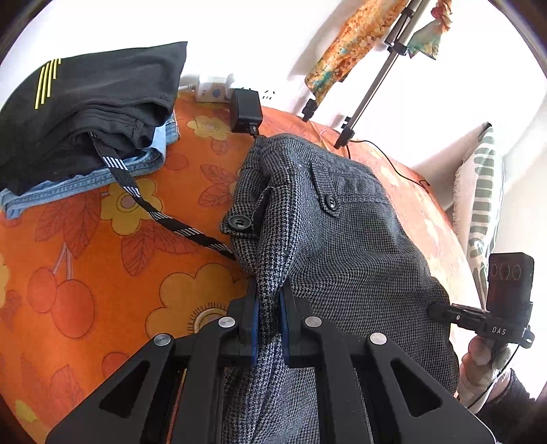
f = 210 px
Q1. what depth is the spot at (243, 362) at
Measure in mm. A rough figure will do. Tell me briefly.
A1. That's 63 millimetres.

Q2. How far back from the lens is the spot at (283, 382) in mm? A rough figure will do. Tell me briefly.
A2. Somewhere near 93 millimetres.

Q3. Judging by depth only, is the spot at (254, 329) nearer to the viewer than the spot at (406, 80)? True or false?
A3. True.

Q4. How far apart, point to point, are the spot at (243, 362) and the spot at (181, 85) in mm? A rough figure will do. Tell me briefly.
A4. About 405 millimetres.

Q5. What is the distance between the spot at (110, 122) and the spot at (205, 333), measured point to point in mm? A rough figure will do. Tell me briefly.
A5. They're about 141 millimetres apart.

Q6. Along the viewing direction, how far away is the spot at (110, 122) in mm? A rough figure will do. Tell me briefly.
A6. Maybe 97 millimetres.

